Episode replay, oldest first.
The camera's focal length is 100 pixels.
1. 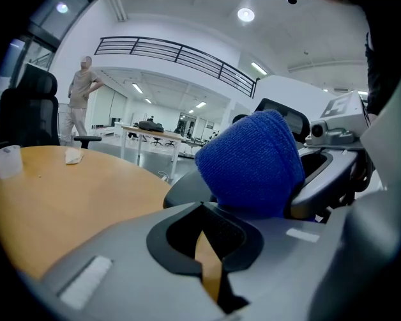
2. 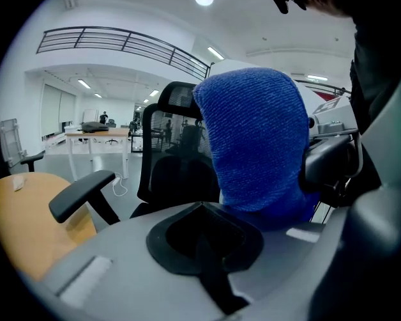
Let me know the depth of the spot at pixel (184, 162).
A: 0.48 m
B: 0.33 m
A

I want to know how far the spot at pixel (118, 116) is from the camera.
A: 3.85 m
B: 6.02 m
A

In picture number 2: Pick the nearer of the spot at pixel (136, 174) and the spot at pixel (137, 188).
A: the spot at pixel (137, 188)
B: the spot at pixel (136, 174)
A

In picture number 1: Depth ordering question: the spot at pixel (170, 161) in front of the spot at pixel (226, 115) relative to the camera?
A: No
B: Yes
B

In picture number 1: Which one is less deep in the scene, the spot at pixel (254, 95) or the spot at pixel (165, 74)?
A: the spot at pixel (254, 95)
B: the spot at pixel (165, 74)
B

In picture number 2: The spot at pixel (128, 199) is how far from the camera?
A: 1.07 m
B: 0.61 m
A

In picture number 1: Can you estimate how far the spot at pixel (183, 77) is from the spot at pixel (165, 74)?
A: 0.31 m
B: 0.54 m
B

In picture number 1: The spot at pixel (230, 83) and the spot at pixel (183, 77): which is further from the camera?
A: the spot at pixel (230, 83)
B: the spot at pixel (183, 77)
A

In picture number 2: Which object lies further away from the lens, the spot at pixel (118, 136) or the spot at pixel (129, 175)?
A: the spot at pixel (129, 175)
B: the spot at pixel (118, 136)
A

